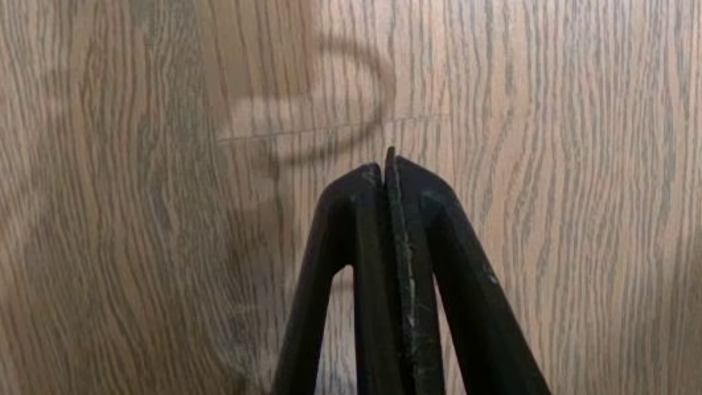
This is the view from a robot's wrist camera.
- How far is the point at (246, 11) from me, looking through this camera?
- 43.6 cm.
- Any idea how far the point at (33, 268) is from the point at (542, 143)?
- 29.6 cm.
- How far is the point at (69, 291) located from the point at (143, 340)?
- 5.2 cm.
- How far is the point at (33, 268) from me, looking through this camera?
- 48.3 cm.
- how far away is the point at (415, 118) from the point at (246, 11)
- 10.5 cm.
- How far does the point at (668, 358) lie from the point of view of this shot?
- 52.4 cm.
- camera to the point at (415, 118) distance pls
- 46.0 cm.
